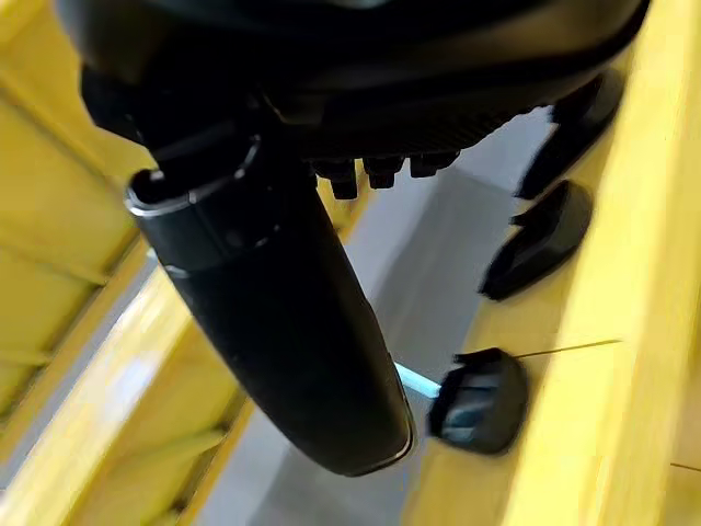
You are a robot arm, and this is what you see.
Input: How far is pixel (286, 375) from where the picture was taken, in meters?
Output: 0.068
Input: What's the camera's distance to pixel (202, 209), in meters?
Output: 0.051
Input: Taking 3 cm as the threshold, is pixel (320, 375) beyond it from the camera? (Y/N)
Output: Y
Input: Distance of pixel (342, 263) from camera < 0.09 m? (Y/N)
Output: Y
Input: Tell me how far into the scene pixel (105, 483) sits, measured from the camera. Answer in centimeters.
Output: 24.9
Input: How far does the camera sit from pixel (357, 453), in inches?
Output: 3.4
